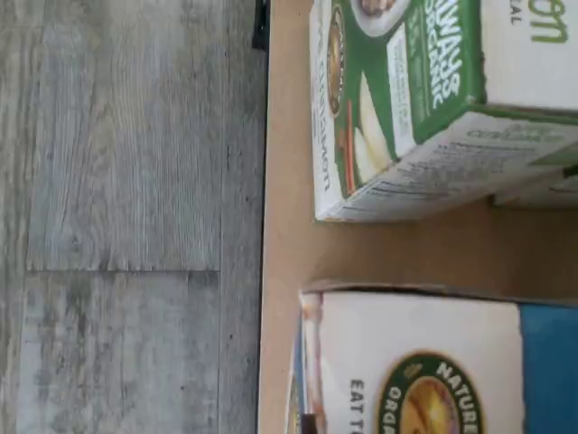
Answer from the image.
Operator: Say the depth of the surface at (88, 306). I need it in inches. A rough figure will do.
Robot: 15 in
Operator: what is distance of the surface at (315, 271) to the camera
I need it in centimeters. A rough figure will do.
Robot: 32 cm
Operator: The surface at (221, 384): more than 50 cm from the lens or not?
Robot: no
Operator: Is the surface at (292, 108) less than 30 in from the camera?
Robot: yes
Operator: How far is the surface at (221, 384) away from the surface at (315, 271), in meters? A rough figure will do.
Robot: 0.12 m
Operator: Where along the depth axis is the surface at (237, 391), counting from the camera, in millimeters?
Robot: 382 mm
